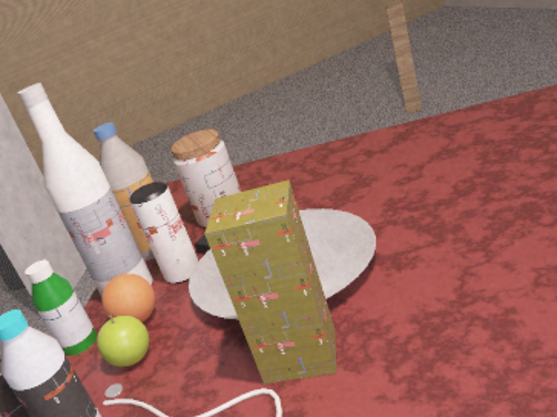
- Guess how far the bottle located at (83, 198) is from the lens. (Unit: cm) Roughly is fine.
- 74 centimetres
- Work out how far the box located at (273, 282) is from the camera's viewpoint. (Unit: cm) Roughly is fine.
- 53 centimetres
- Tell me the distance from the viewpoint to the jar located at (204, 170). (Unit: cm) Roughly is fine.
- 88 centimetres
